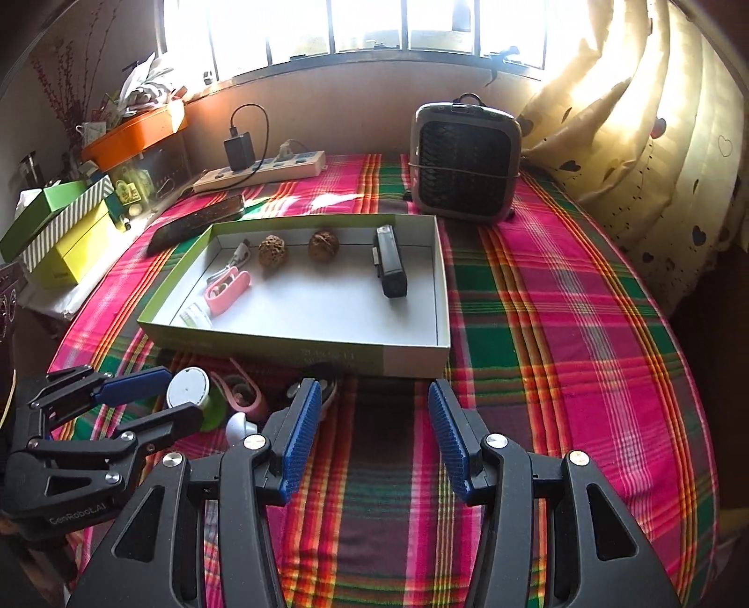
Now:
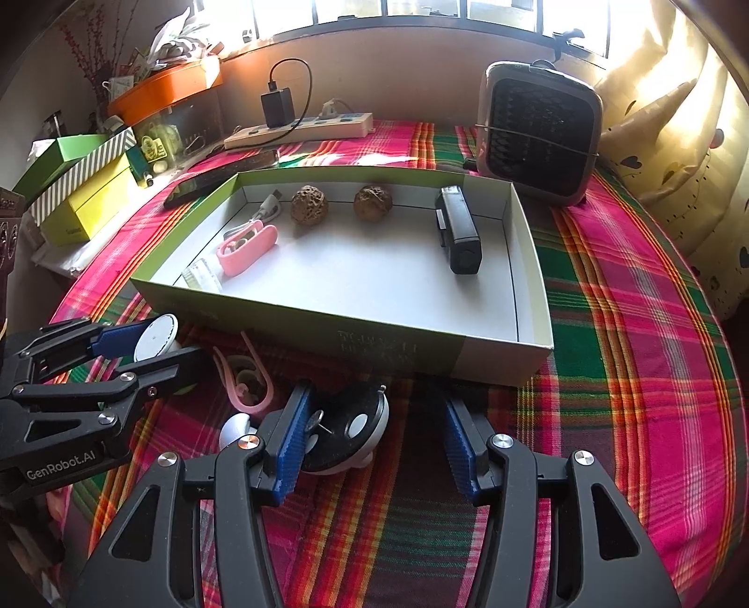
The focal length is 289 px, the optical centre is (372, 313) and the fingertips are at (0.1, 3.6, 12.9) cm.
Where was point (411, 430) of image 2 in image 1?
[359, 414]
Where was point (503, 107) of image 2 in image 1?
[430, 147]
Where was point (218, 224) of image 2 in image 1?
[200, 270]
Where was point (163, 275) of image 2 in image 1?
[162, 316]
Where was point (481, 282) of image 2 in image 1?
[409, 302]
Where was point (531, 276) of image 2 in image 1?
[442, 294]
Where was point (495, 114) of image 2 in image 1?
[423, 154]
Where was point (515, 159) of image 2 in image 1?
[443, 191]
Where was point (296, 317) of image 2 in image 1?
[270, 343]
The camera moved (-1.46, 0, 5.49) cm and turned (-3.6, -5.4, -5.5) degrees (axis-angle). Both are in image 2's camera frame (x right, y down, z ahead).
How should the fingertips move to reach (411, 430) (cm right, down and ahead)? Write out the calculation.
In image 1: (359, 414)
Lens distortion: small
Corrected for the turn = (359, 414) rotated by (3.6, 5.4, 5.5) degrees = (378, 394)
Parallax in y = 394 − 430 = -36 px
Pixels from centre = 394 − 313 = 81 px
Depth = (focal length × move down − pixels from centre × move ahead) / parallax = (289 × 0 − 81 × 5.49) / (-36) = (0 − 444.69) / (-36) = -444.69 / (-36) = 12.4 cm
Right of the camera ≈ 1.8 cm
Down from the camera ≈ 5.3 cm
From the fingertips = (right, down, depth) − fingertips = (1.8, 5.3, 12.4) − (0.1, 3.6, 12.9) = (1.7, 1.7, -0.5) cm
Between the fingers? maybe
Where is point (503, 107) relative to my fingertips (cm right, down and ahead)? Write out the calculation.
In image 1: (430, 147)
Lens distortion: too large to triangulate
Depth ≈ 18.1 cm
Right of the camera ≈ 11.3 cm
Down from the camera ≈ -17.7 cm
From the fingertips = (right, down, depth) − fingertips = (11.3, -17.7, 18.1) − (0.1, 3.6, 12.9) = (11.2, -21.3, 5.2) cm
Between the fingers? no
